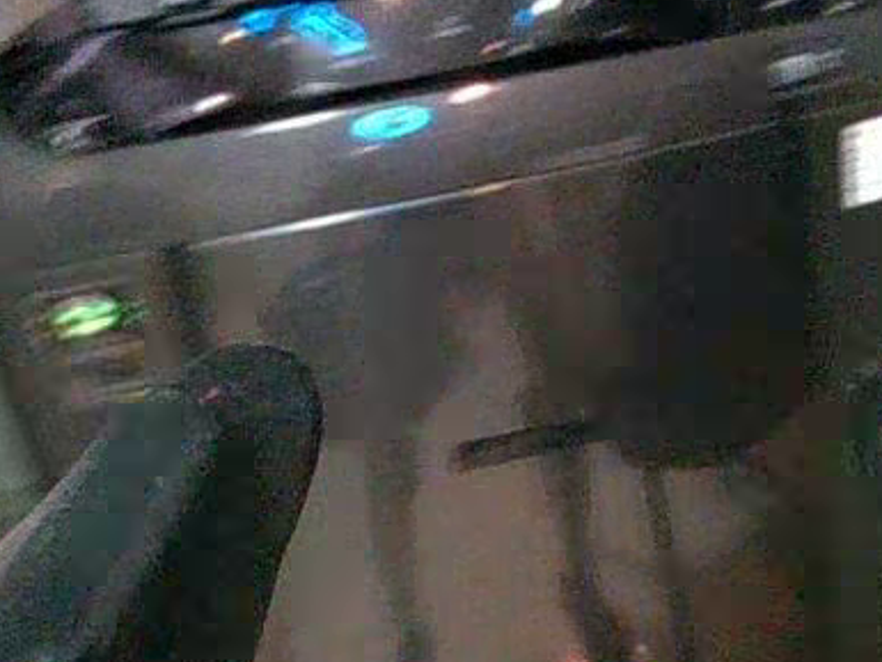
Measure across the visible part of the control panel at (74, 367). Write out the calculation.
Actual span ≈ 8.9 cm
Edges: (13, 381), (183, 343)
Span in the image = √((183 - 13)² + (381 - 343)²) = 174 px
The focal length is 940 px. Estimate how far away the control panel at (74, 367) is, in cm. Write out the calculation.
Depth = focal length · actual span / span in the image = 940 · 8.9 / 174 = 48.1 cm
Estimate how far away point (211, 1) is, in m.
0.746
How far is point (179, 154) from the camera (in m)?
0.453
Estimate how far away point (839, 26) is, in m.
0.524
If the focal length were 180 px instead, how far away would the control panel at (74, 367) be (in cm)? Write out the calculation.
Depth = focal length · actual span / span in the image = 180 · 8.9 / 174 = 9.2 cm
